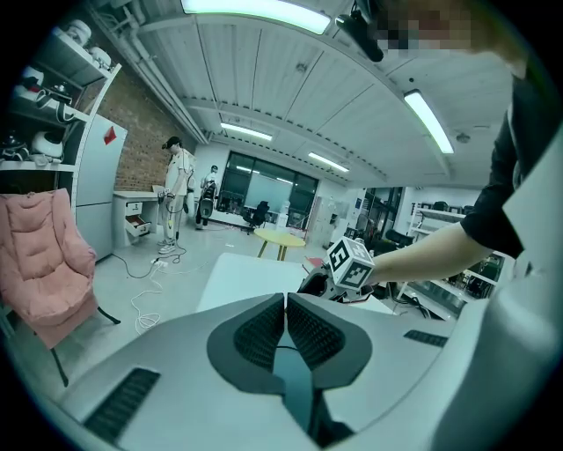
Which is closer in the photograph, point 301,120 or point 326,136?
point 301,120

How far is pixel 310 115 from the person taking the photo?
209.0 cm

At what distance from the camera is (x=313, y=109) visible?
1.901 metres

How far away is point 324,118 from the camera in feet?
6.757

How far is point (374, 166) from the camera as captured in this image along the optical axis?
313.5 cm

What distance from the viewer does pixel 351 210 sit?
16.209 ft

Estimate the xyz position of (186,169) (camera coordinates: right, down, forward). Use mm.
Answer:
(-1406, -839, 1582)

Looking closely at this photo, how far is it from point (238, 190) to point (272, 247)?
2.513 m

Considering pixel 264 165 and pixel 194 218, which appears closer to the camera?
pixel 194 218

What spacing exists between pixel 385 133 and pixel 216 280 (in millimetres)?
3129

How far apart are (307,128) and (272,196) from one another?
8.692 feet

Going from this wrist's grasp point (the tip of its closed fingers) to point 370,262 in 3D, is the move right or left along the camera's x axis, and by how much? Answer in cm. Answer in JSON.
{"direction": "right", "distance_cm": 17.1}

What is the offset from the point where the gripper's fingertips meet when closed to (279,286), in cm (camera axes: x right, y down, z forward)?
(-2.5, 14.6, 31.7)

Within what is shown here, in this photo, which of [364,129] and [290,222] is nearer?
[364,129]

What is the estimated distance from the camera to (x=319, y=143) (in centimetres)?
272.1

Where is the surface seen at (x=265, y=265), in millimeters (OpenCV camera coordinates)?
(-82, 162, 554)

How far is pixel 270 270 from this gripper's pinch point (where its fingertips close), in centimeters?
43.2

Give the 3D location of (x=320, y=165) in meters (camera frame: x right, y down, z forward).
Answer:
(1.288, -2.230, 4.408)

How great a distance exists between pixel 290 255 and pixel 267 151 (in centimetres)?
356.2

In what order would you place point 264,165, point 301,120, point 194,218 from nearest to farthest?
1. point 301,120
2. point 194,218
3. point 264,165

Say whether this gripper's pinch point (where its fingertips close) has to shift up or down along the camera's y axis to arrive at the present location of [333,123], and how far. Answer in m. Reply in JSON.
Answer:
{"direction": "up", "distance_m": 2.072}

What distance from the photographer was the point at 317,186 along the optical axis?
488.5cm

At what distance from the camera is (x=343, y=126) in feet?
6.873

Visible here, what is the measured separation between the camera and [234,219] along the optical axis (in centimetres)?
441.4

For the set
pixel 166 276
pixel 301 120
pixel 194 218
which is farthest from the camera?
pixel 194 218

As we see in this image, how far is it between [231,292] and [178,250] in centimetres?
220.0

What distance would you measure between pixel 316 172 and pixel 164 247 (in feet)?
16.308
